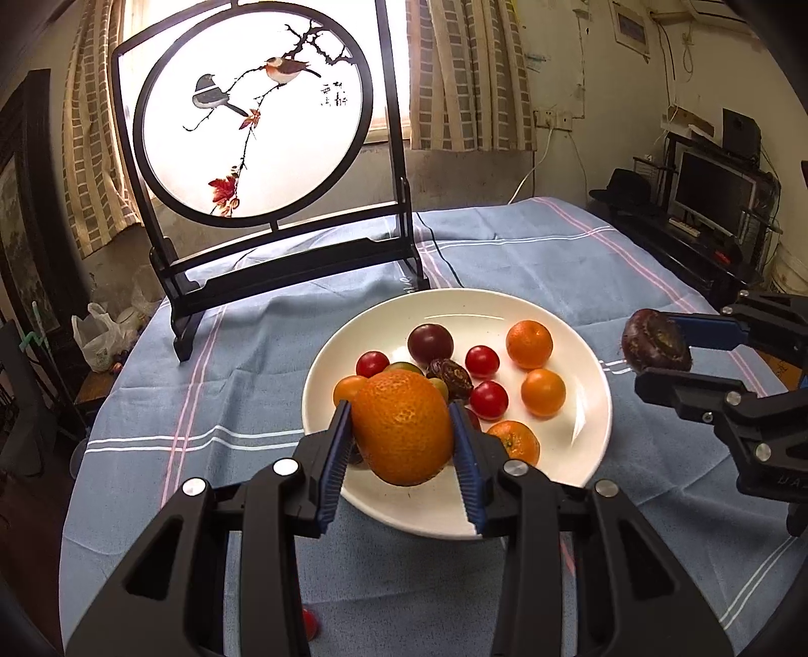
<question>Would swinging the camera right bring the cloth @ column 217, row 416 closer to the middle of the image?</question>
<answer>no</answer>
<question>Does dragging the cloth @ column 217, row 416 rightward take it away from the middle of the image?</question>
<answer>no</answer>
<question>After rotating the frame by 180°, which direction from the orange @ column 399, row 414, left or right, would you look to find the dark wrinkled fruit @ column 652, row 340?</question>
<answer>left</answer>
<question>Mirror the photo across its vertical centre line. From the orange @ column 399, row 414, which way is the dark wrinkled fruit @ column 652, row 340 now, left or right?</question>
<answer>left</answer>
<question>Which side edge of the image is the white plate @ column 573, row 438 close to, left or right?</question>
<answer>right</answer>
